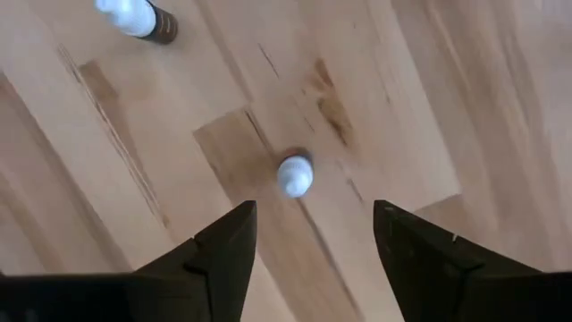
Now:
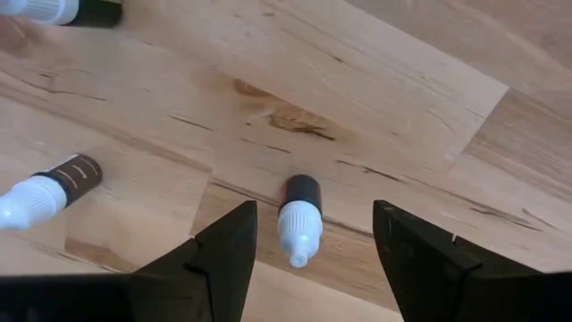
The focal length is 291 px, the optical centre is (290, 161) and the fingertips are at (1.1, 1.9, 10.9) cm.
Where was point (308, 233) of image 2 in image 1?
[303, 181]
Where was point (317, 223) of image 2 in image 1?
[309, 182]
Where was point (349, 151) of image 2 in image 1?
[348, 159]
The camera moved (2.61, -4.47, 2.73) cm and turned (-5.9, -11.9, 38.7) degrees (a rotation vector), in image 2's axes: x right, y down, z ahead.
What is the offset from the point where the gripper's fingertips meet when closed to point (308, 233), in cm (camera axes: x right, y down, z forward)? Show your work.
In image 1: (303, 181)
Lens distortion: small
With the camera's turn undone = (303, 181) rotated by (5.9, 11.9, -38.7) degrees = (361, 120)
Parallax in y = 120 − 233 = -113 px
Pixels from centre = 120 − 161 = -41 px
Depth = (focal length × move down − pixels from centre × move ahead) / parallax = (291 × (-4.47) − (-41) × 2.73) / (-113) = (-1300.77 − (-111.93)) / (-113) = -1188.84 / (-113) = 10.5 cm
Right of the camera = (x − centre x) × depth / focal length = (308 − 290) × 10.5 / 291 = 0.6 cm
Down from the camera = (y − centre y) × depth / focal length = (233 − 161) × 10.5 / 291 = 2.6 cm
From the fingertips = (right, down, depth) − fingertips = (0.6, 2.6, 10.5) − (1.1, 1.9, 10.9) = (-0.5, 0.7, -0.4) cm
Would closing now pinch that exact spot? yes
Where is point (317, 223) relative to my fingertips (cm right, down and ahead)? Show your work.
In image 1: (309, 182)
Lens distortion: small
With the camera's turn undone = (309, 182) rotated by (5.9, 11.9, -38.7) degrees = (366, 117)
Parallax in y = 117 − 223 = -106 px
Pixels from centre = 117 − 161 = -44 px
Depth = (focal length × move down − pixels from centre × move ahead) / parallax = (291 × (-4.47) − (-44) × 2.73) / (-106) = (-1300.77 − (-120.12)) / (-106) = -1180.65 / (-106) = 11.1 cm
Right of the camera = (x − centre x) × depth / focal length = (317 − 290) × 11.1 / 291 = 1.0 cm
Down from the camera = (y − centre y) × depth / focal length = (223 − 161) × 11.1 / 291 = 2.4 cm
From the fingertips = (right, down, depth) − fingertips = (1.0, 2.4, 11.1) − (1.1, 1.9, 10.9) = (-0.1, 0.5, 0.2) cm
Would closing now pinch that exact spot? yes
